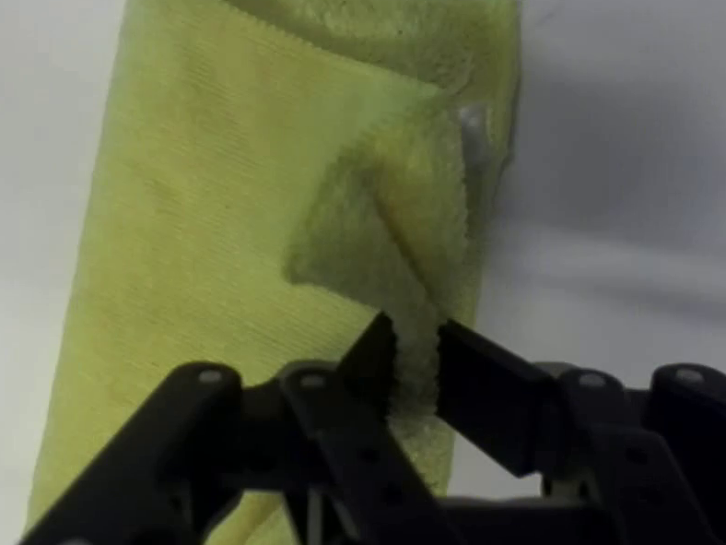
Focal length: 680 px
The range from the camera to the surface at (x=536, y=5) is 20.1 centimeters.
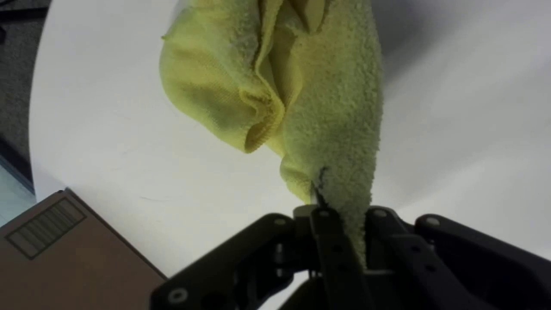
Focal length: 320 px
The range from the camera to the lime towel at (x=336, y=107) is 14.7 centimeters.
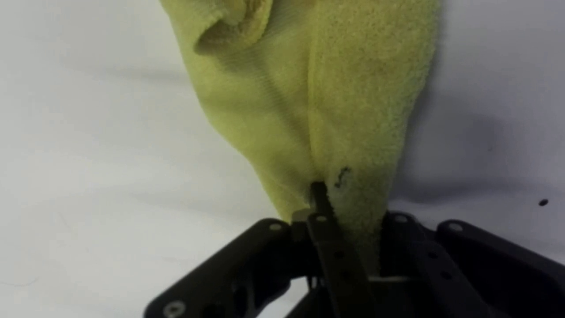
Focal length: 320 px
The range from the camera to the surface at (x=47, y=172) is 19.7 centimeters.
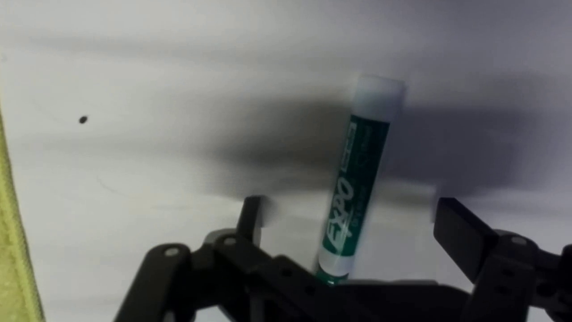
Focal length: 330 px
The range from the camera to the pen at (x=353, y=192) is 15.1 centimeters.
